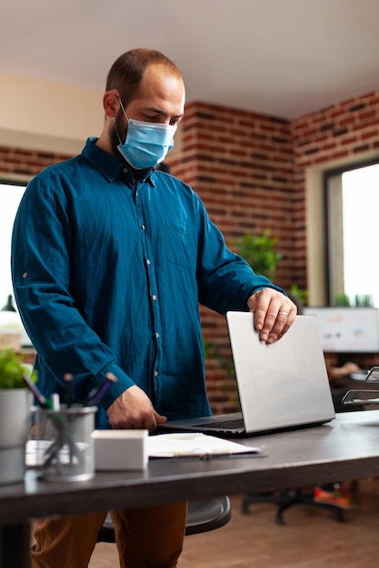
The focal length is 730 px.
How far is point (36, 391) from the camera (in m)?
0.915
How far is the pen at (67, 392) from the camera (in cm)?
92.9
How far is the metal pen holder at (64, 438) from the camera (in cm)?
90.0
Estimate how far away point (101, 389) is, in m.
0.950
